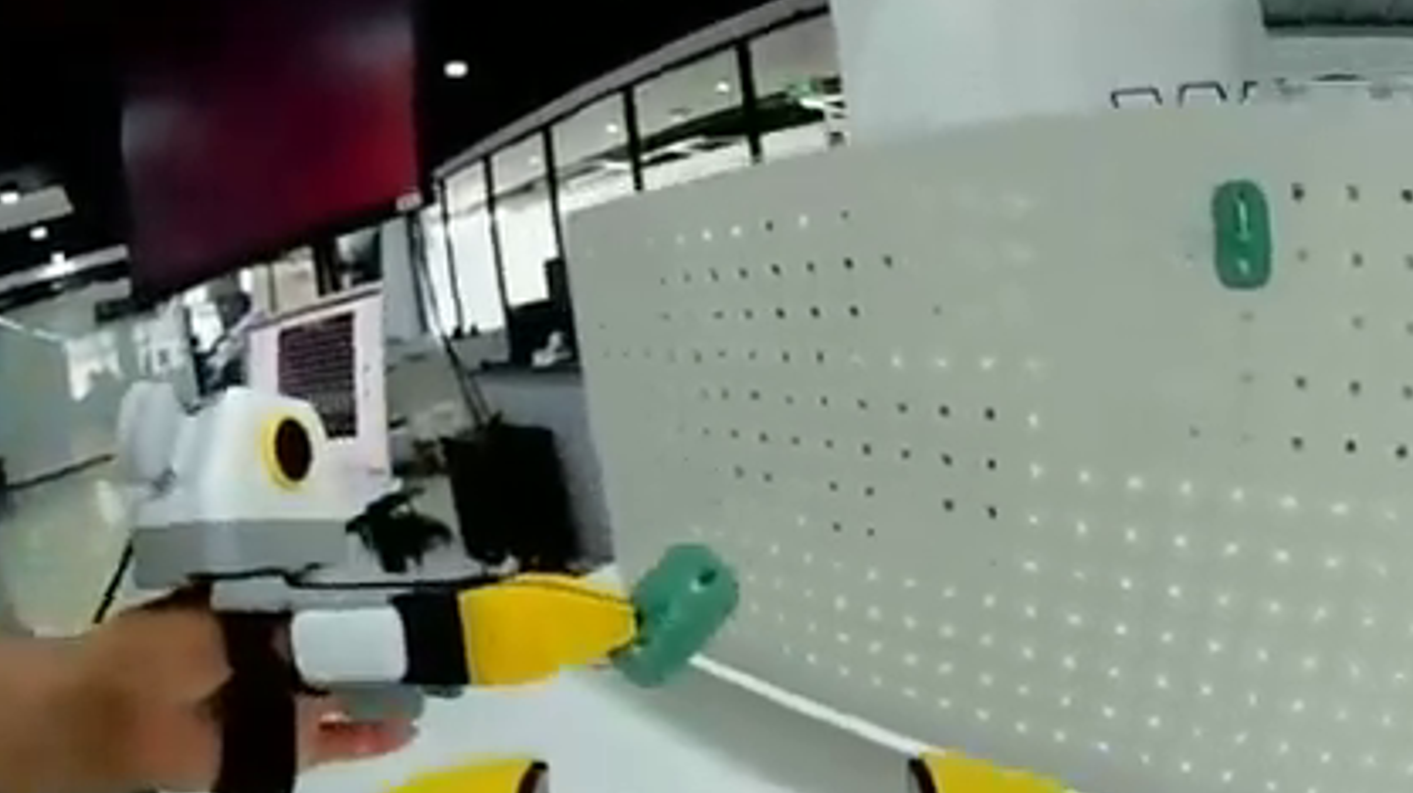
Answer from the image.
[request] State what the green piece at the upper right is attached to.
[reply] It is on the pale upright board.
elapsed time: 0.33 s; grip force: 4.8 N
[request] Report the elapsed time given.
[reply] 0.33 s
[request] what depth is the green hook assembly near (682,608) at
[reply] about 19.2 cm
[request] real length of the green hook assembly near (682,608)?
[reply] about 4.1 cm
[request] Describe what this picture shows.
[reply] A hand-held device with yellow tips holds a green piece near a pale perforated board in an indoor space with large windows.
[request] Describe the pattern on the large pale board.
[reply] Rows of small round holes
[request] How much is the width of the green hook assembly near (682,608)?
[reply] about 2.7 cm
